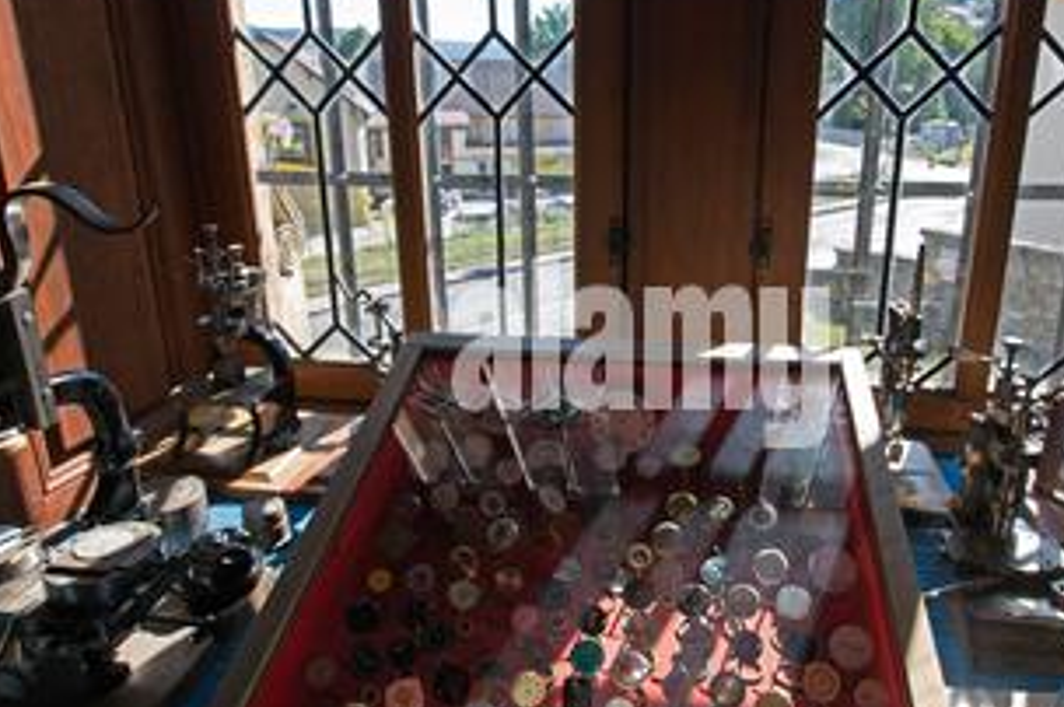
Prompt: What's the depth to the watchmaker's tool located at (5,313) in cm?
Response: about 84.7 cm

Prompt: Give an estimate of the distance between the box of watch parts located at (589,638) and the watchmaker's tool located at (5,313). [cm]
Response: about 52.9 cm

